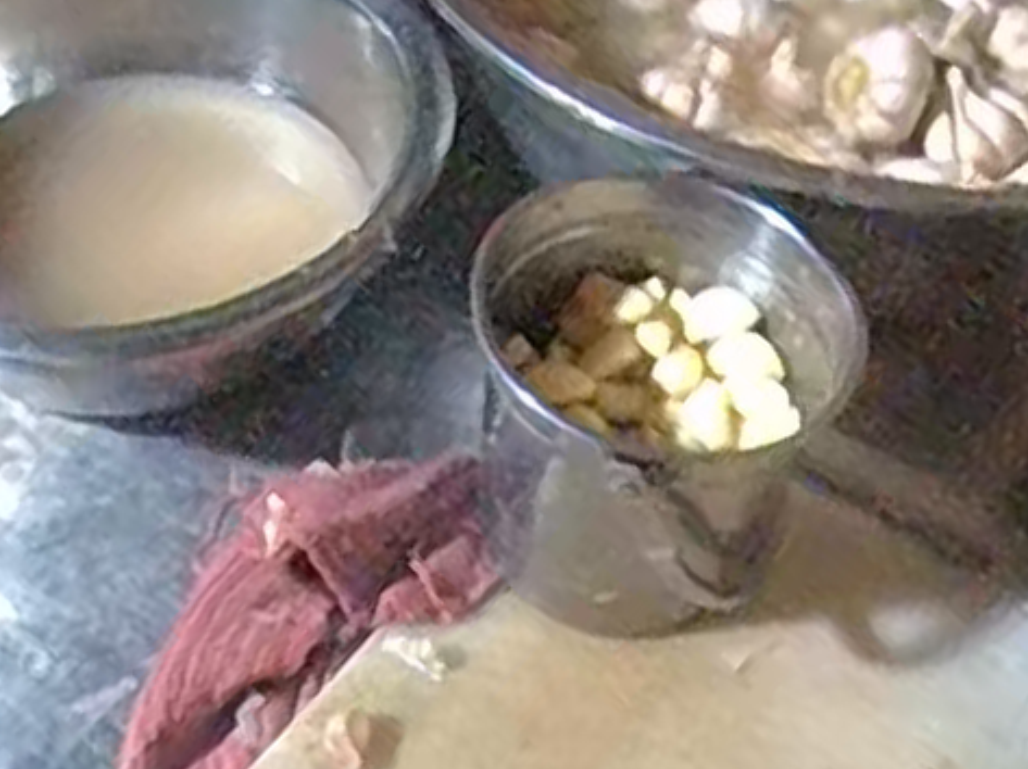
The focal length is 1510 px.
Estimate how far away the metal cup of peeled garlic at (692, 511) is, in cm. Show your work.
Endpoints: (671, 175), (671, 631)
Real size: about 17.4 cm
Size in the image = 631 - 175 = 456 px
Depth = focal length * real size / size in the image = 1510 * 17.4 / 456 = 57.6 cm
